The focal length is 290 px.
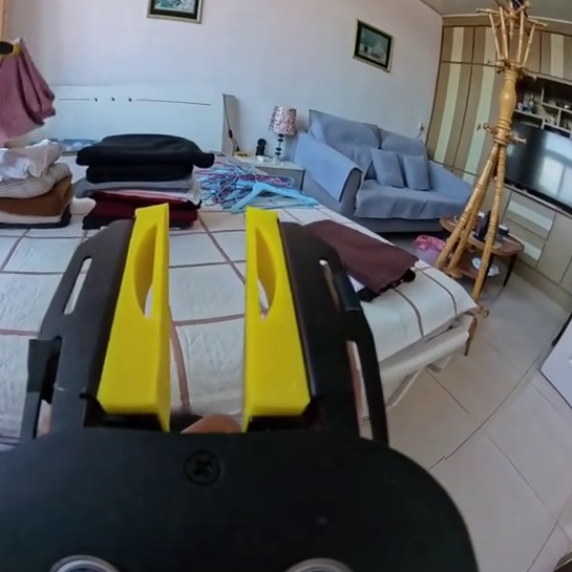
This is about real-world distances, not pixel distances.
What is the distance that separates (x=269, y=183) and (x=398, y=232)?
6.306 ft

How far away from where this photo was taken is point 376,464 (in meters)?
0.05

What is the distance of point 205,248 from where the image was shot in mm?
801

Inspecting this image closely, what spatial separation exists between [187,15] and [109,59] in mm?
793

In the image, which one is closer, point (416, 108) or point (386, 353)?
point (386, 353)

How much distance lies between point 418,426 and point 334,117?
8.934 feet

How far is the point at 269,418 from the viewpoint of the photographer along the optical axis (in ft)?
0.22

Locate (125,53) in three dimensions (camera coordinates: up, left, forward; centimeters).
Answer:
(192.3, 121.8, 167.7)

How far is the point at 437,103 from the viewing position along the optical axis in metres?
3.45

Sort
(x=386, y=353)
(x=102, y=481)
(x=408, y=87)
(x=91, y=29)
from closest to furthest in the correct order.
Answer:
(x=102, y=481) → (x=386, y=353) → (x=91, y=29) → (x=408, y=87)

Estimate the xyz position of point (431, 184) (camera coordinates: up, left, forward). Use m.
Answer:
(1.179, -1.872, 3.397)

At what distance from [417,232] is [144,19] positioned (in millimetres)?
3290

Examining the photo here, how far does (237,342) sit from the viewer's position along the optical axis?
1.736ft

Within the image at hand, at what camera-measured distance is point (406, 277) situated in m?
0.80

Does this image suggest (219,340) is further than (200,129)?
No

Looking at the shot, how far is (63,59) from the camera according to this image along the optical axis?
56.33 inches

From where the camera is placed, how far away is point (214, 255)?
0.77 metres

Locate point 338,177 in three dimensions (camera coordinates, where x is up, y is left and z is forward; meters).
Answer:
(0.858, -0.455, 2.322)

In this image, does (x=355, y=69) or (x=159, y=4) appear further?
(x=355, y=69)

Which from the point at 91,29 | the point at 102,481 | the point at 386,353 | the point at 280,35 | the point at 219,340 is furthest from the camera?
the point at 280,35

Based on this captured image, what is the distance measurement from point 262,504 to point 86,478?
0.03 metres

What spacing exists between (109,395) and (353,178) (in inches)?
95.91

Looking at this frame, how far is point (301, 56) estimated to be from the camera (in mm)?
2391
